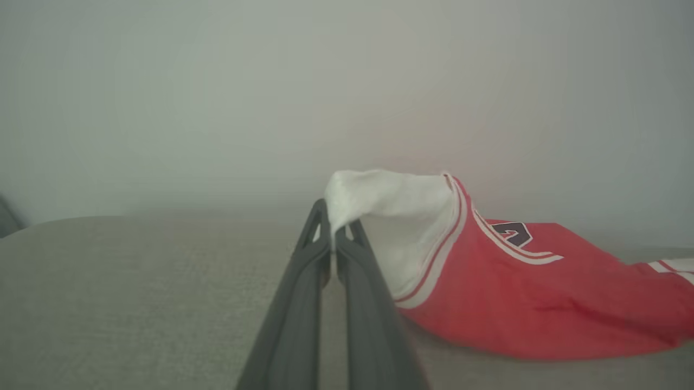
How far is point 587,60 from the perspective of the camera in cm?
33.7

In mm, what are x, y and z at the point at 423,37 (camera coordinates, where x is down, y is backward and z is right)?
(-187, -326, 97)

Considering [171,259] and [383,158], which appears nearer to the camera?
[171,259]

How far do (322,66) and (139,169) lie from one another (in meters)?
0.346

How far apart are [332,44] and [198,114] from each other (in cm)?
21.5

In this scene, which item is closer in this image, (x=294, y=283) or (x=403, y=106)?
(x=294, y=283)

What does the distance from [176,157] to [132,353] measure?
1.016 ft

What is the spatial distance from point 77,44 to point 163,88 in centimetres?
11.9

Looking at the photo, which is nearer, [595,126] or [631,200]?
[595,126]

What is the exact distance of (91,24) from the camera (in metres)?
0.315

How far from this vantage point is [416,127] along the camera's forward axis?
38.6 centimetres

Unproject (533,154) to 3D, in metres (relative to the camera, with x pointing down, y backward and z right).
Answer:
(-0.052, -0.407, 0.295)

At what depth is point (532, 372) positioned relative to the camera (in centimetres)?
19.9

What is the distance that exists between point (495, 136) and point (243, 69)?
37.0 cm

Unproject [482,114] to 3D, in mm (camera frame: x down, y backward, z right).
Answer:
(-104, -376, 197)

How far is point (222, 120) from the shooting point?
382 mm

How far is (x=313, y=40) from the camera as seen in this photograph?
32.8 cm

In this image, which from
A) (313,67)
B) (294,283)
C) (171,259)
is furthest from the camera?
(313,67)

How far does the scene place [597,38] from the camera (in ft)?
1.058

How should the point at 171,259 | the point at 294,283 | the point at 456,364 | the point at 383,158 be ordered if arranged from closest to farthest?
the point at 294,283 < the point at 456,364 < the point at 171,259 < the point at 383,158

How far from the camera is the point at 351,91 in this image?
0.361 m

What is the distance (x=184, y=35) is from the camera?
1.063ft

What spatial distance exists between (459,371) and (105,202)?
0.595m
